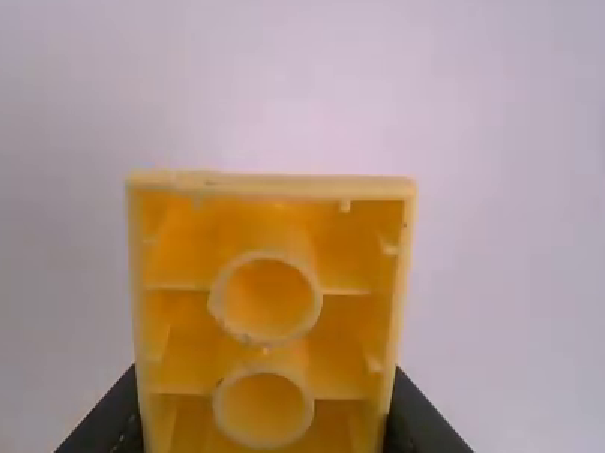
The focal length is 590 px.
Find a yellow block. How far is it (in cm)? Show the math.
Pixel: (270, 338)
Endpoints: (136, 338), (397, 345)
Size in the image = sqrt((397 - 136)^2 + (345 - 338)^2) = 261 px
True size ≈ 3.2 cm
Distance = focal length * true size / size in the image = 590 * 3.2 / 261 = 7.2 cm
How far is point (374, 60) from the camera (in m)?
0.262
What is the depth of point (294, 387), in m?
0.077
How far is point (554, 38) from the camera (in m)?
0.273
